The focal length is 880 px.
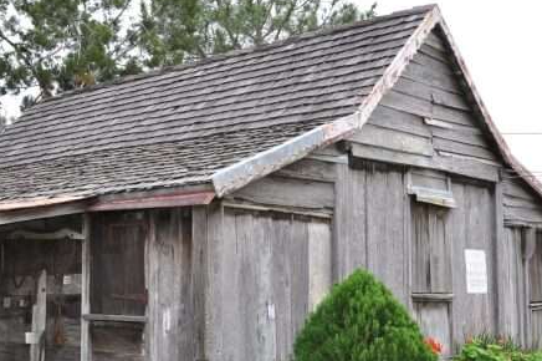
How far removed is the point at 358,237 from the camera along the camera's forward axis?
10719mm

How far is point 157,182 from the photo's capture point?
8.97 metres

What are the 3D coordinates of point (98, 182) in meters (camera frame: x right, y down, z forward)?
(-2.02, 0.02, 10.16)

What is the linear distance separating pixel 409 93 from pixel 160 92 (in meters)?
4.13

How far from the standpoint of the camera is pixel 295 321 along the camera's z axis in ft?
31.8

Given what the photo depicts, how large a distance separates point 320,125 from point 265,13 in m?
21.9

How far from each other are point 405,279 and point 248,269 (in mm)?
3202

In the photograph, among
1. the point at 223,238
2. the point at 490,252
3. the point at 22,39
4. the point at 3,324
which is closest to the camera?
the point at 223,238

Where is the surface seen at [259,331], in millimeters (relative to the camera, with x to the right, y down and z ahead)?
(-124, 1595, 9208)

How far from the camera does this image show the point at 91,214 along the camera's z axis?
33.0 feet

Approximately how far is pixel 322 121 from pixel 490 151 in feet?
13.8

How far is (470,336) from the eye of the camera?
12804mm

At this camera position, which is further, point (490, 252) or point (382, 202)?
point (490, 252)

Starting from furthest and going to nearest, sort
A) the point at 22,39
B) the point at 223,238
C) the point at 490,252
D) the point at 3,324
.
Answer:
the point at 22,39 → the point at 490,252 → the point at 3,324 → the point at 223,238

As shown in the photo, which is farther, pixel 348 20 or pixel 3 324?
pixel 348 20

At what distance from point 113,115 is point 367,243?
534 cm

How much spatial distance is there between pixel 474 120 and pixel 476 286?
8.18 feet

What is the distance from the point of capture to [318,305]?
30.8ft

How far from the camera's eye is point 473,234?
43.3ft

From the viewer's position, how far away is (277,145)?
31.5ft

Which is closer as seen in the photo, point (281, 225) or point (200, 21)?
point (281, 225)

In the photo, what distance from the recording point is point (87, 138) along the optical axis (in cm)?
1383

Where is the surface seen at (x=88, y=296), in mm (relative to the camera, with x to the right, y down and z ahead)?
(-2111, 1347, 10006)
